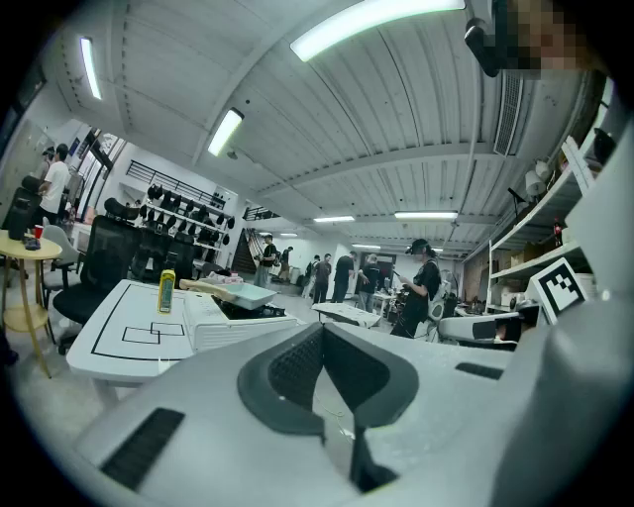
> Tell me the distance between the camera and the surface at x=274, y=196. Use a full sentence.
The camera sees the surface at x=274, y=196 at a depth of 3.93 m.
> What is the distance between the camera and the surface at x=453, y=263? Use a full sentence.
From the viewpoint of this photo, the surface at x=453, y=263 is 3.99 m away.
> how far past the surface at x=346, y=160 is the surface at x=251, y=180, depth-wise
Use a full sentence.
The surface at x=251, y=180 sits deeper in the scene than the surface at x=346, y=160, by 1.17 m.
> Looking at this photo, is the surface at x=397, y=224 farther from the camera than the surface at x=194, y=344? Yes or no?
Yes
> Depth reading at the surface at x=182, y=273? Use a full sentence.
The depth of the surface at x=182, y=273 is 1.78 m.
